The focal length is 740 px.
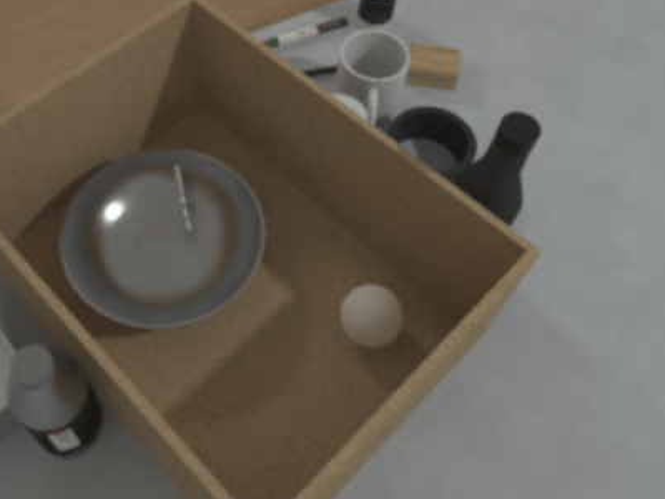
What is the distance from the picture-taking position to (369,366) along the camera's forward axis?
2.353ft

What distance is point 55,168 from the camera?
706 mm

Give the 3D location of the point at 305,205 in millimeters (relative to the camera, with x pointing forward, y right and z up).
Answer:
(793, -29, 47)

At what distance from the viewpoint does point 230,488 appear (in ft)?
2.138

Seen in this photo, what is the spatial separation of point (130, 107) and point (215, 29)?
121 millimetres

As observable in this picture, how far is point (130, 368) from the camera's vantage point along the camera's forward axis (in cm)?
68.8

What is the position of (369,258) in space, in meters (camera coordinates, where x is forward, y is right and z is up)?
(0.771, 0.037, -0.008)

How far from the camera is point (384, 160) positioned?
0.651 meters

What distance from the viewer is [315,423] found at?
686 mm

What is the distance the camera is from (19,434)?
651 millimetres

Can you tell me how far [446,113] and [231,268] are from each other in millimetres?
288

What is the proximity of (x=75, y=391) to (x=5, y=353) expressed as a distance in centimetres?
16.3

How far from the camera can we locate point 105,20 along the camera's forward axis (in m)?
1.848

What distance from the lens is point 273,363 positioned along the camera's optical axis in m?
0.707

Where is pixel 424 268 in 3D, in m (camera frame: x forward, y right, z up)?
(0.725, 0.085, -0.016)
